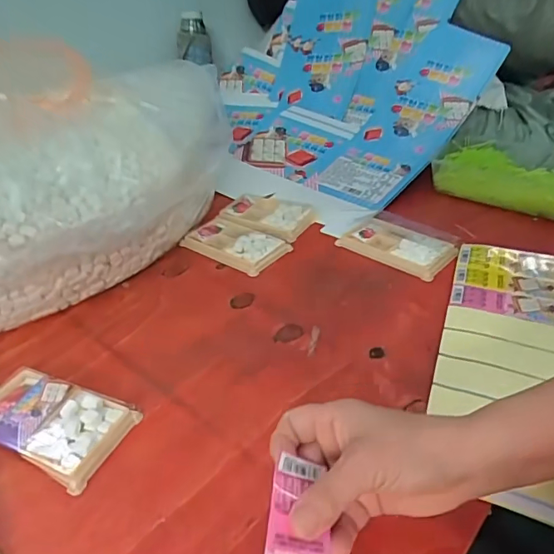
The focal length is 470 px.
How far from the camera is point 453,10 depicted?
0.809 meters

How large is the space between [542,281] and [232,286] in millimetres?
350

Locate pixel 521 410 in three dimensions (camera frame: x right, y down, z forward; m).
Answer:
(0.150, 0.081, 0.286)

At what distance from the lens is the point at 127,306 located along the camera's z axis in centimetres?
53.2

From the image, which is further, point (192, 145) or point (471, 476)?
point (192, 145)

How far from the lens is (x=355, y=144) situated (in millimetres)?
782

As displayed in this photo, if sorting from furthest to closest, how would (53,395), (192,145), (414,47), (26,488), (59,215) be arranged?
(414,47) → (192,145) → (59,215) → (53,395) → (26,488)

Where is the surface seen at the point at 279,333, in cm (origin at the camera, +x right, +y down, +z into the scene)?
(0.3, 5.8, 48.3)

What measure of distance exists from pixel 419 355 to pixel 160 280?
0.314 metres

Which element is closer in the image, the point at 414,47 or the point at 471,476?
the point at 471,476

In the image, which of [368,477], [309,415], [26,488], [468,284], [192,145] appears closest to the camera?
[368,477]

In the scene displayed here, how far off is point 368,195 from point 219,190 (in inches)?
9.26

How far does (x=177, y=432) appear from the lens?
1.298ft

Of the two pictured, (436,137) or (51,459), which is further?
(436,137)

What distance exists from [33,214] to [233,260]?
0.758 feet

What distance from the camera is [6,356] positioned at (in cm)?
47.5

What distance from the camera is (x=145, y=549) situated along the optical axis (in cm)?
31.7

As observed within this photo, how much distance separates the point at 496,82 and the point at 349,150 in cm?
30.9

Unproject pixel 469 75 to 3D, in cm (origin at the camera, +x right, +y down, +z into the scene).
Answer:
(32.0, -33.5, 78.0)

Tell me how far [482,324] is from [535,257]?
13.8cm

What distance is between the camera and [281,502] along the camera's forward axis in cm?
27.5

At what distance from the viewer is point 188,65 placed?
608 millimetres

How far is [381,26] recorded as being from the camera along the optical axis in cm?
82.4
